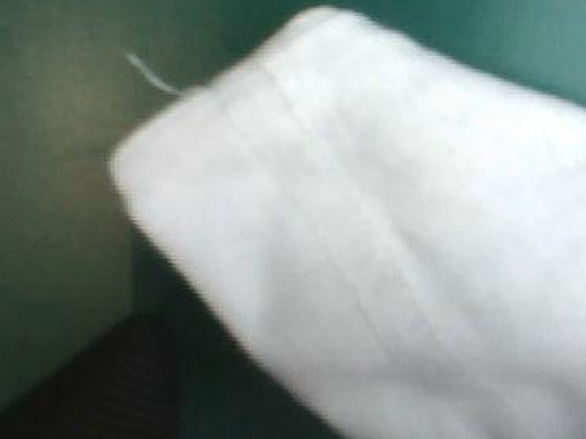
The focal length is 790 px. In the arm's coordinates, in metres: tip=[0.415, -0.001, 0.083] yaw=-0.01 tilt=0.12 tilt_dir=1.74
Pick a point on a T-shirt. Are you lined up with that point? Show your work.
T-shirt: pixel (423, 232)
Spot straight below the gripper: (409, 369)
Offset right in the image ≈ 0.003 m
Offset up in the image ≈ 0.024 m
Image right, in the arm's axes = (cos(yaw), sin(yaw)) = (cos(-0.01), sin(-0.01)) = (1.000, -0.010)
Image up, in the arm's axes = (-sin(yaw), cos(yaw)) = (0.010, 1.000)
Move = offset right · image right + offset up · image up = 0.003 · (1.000, -0.010) + 0.024 · (0.010, 1.000) = (0.003, 0.024) m
Target = tip + move = (0.415, -0.001) + (0.003, 0.024) = (0.418, 0.023) m
Length of the move = √(0.003² + 0.024²) = 0.024 m
Lined up (within 0.02 m)? 0.024 ≥ 0.02, so no
